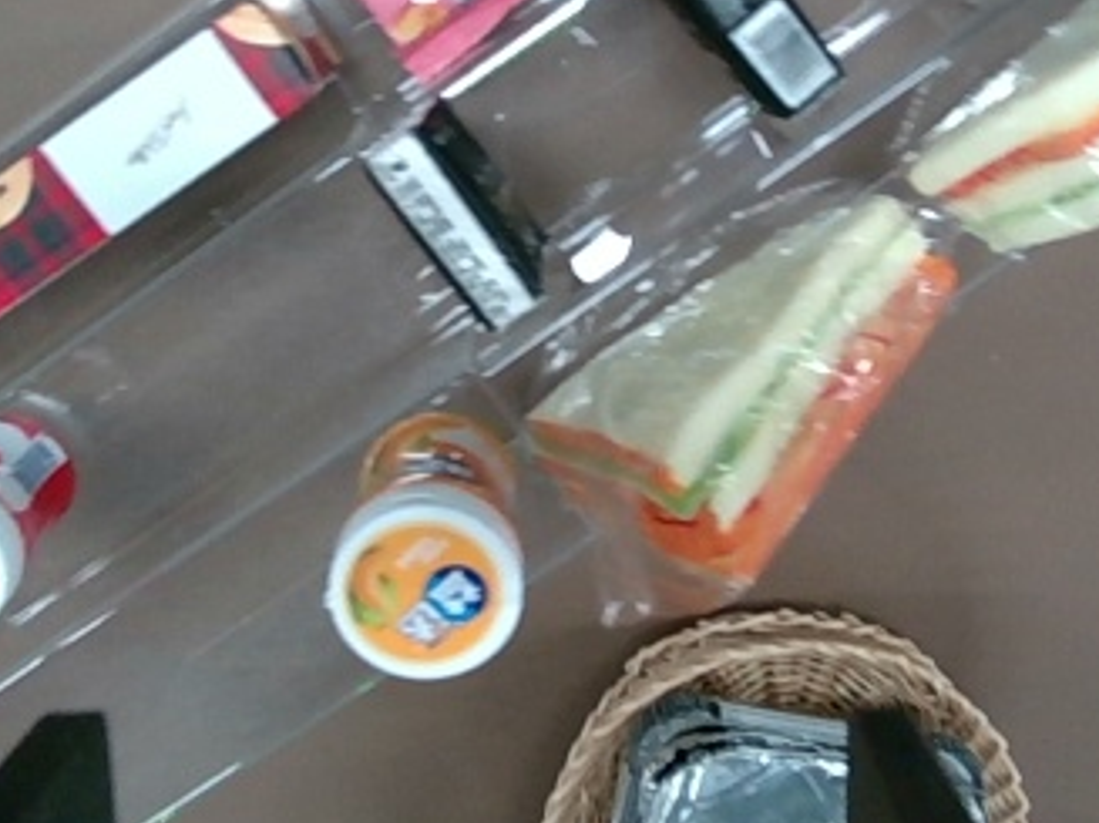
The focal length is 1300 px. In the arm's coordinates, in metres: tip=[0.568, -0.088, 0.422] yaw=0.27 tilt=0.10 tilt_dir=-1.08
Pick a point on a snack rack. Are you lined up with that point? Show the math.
Snack rack: pixel (593, 193)
Spot straight below the gripper: (529, 238)
Offset right in the picture ≈ 0.027 m
Offset up in the picture ≈ -0.003 m
Picture right, in the arm's axes = (cos(yaw), sin(yaw)) = (cos(0.27), sin(0.27)) = (0.964, 0.267)
Picture up, in the arm's axes = (-sin(yaw), cos(yaw)) = (-0.267, 0.964)
Move = offset right × picture right + offset up × picture up = 0.027 × (0.964, 0.267) + (-0.003) × (-0.267, 0.964) = (0.027, 0.004) m
Target = tip + move = (0.568, -0.088) + (0.027, 0.004) = (0.595, -0.084) m
Length of the move = √(0.027² + 0.004²) = 0.027 m
Lined up (within 0.02 m)? 0.027 ≥ 0.02, so no
